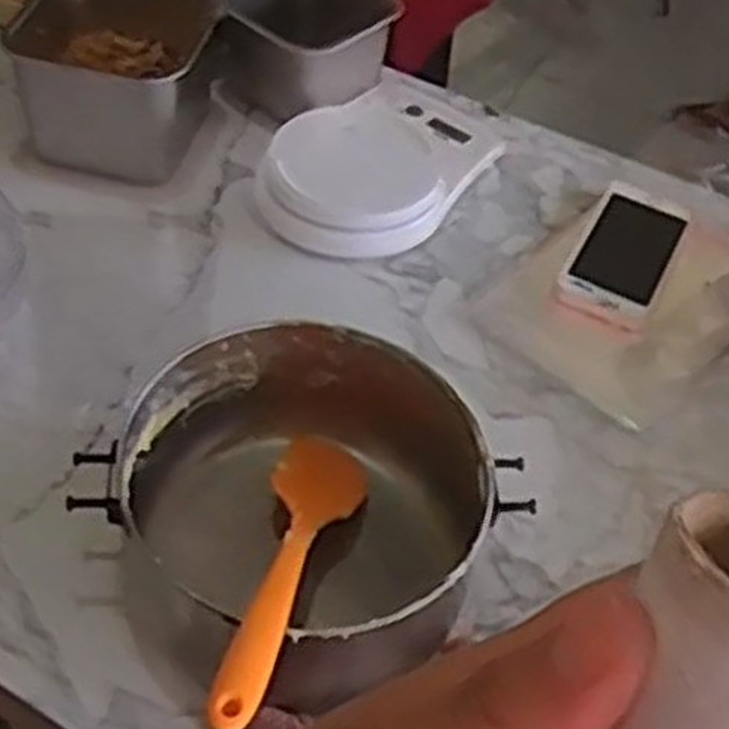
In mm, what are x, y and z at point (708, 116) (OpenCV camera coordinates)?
(690, -501, 2231)

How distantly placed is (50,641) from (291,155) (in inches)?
15.07

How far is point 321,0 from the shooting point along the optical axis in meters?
0.859

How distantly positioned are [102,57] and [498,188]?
1.057ft

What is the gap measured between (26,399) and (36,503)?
8.1 centimetres

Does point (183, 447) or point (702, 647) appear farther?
point (183, 447)

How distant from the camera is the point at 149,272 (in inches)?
30.18

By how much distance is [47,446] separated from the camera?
0.656m

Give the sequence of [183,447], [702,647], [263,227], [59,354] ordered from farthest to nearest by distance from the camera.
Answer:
[263,227] → [59,354] → [183,447] → [702,647]

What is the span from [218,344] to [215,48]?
15.13 inches

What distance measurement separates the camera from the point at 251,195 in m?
0.827

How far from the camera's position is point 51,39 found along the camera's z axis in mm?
802

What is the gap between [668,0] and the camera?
8.141 feet

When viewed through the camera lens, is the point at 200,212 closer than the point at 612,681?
No

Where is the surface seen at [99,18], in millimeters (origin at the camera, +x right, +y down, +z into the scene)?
(-201, -262, 810)

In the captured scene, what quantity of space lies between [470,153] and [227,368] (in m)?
0.318

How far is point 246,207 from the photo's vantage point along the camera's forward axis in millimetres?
821

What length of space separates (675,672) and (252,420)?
1.641 feet

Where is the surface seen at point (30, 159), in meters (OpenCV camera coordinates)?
(-0.256, -0.157, 0.823)

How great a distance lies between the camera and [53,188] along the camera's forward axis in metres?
0.803

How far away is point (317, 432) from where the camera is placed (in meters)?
0.666

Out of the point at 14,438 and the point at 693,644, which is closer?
the point at 693,644

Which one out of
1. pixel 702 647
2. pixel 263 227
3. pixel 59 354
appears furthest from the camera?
pixel 263 227
